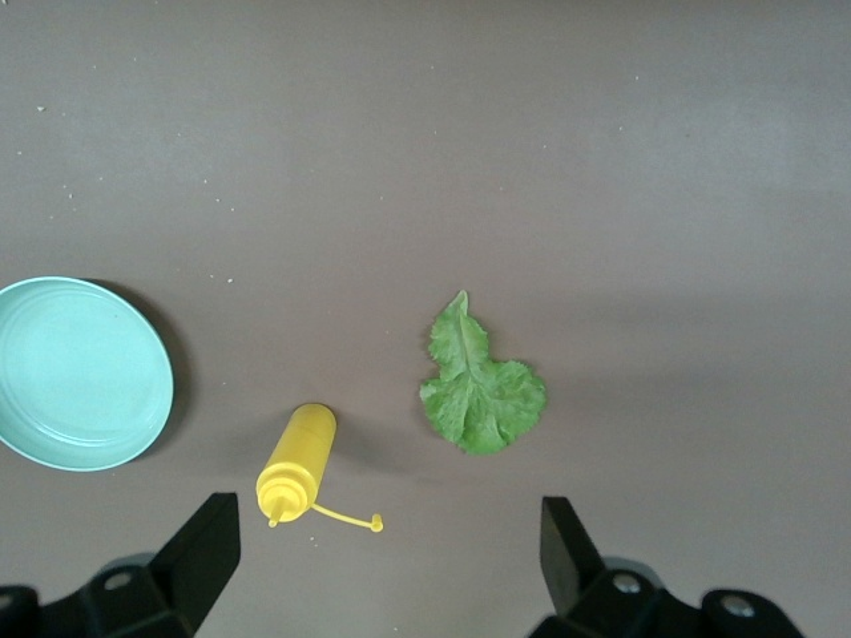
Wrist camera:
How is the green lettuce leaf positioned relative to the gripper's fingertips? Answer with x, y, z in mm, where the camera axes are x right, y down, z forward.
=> 67, 23, 362
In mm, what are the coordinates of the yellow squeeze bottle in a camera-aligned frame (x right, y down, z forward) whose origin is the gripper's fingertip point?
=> -92, 57, 218
